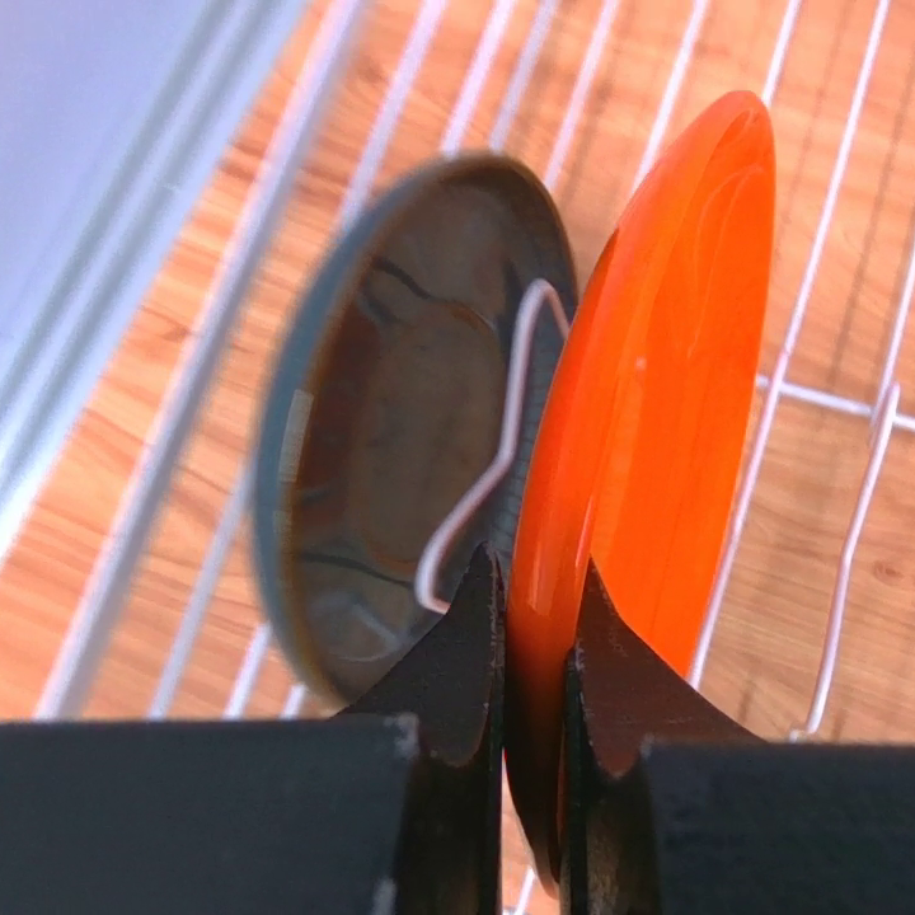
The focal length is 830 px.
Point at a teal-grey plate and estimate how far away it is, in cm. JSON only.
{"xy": [380, 477], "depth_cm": 18.1}
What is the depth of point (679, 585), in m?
0.212
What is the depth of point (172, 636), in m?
0.271
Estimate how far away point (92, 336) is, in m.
0.323
